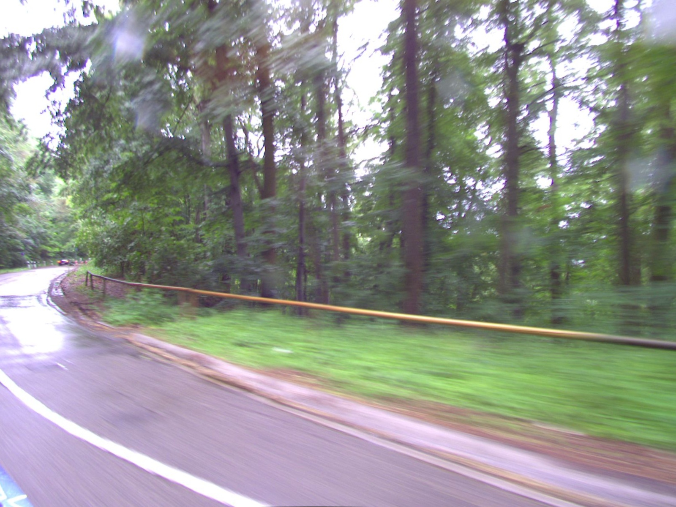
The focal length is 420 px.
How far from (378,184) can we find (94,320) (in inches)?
326

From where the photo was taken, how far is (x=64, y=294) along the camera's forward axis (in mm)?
17494

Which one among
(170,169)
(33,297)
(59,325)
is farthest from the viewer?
(170,169)

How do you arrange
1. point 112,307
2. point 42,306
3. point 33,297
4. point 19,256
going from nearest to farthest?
point 112,307
point 42,306
point 33,297
point 19,256

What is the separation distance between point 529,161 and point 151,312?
20.9 m

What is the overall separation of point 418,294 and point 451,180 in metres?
10.5

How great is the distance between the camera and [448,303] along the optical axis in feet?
57.2

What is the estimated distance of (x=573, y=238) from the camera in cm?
1472

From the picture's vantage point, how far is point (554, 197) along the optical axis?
2735 centimetres

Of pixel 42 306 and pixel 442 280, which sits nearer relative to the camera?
pixel 42 306

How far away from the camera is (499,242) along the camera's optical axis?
12631 millimetres

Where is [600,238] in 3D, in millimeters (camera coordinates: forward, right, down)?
(15686, 9441, -523)

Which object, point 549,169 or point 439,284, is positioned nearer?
point 439,284

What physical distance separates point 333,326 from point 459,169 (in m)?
14.5

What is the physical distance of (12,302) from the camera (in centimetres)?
1421

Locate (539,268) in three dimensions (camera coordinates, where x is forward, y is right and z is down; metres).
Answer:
(14.40, 6.72, 0.46)

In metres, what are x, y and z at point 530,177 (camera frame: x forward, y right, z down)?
(24.40, 10.87, -4.18)

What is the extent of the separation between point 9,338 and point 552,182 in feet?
99.2

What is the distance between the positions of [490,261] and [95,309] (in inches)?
662

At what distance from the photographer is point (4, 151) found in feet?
125

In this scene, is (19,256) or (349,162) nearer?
(349,162)

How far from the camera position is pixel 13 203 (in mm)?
37356

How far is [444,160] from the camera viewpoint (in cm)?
2182
